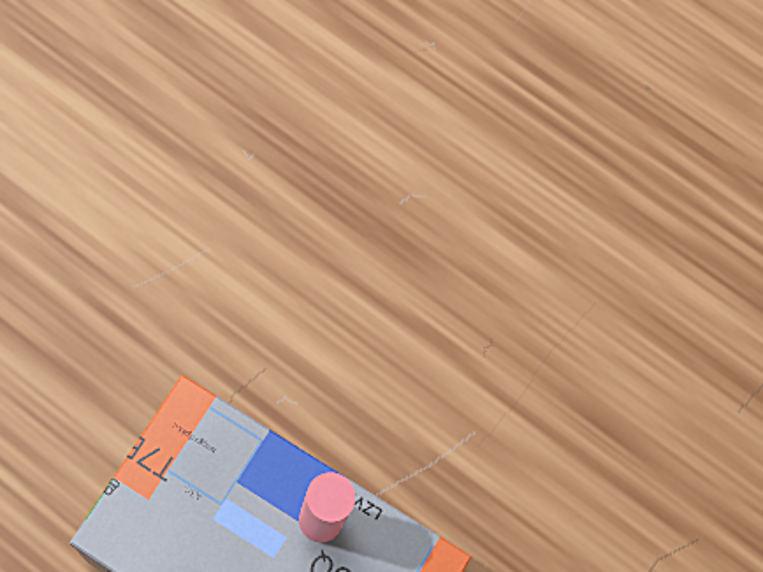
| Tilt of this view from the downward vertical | 18° |
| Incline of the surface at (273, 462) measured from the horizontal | 0° |
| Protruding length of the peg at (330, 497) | 3.4 cm |
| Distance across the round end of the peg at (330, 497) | 0.9 cm |
